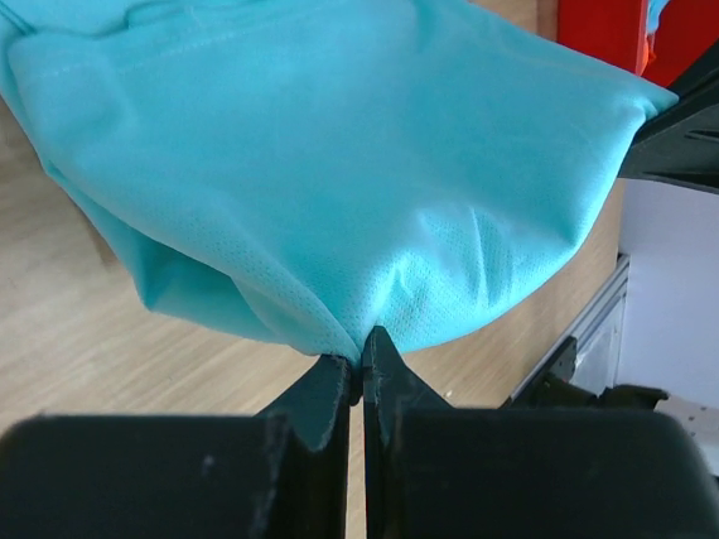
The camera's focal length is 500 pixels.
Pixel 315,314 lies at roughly 0.13 m from the camera.
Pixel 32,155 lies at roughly 0.19 m from the camera.
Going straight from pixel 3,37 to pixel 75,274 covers 0.09 m.
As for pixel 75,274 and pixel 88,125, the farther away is pixel 75,274.
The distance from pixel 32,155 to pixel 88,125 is 0.03 m.
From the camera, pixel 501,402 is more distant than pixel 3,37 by 0.39 m.
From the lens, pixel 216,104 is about 0.20 m away.
